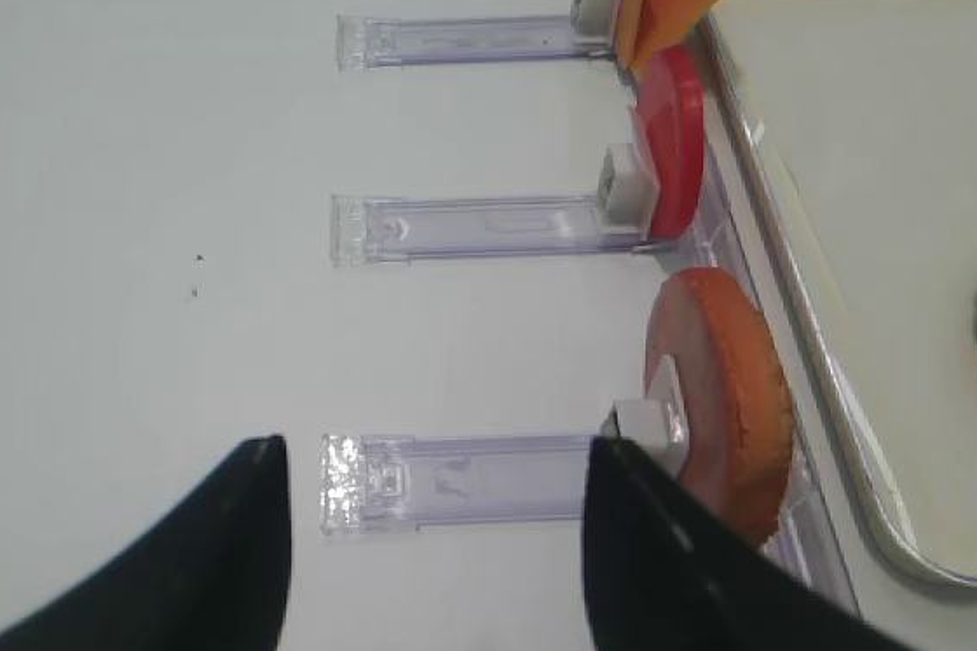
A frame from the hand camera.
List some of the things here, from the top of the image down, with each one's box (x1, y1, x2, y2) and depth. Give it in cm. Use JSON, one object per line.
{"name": "clear plastic rail", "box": [337, 14, 612, 72], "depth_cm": 49.4}
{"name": "red object", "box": [637, 45, 705, 239], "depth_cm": 35.5}
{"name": "clear plastic rail", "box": [331, 195, 656, 267], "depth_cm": 41.0}
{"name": "brown round disc", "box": [646, 269, 794, 545], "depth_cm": 25.0}
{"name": "clear plastic rail", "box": [321, 435, 591, 534], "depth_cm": 33.4}

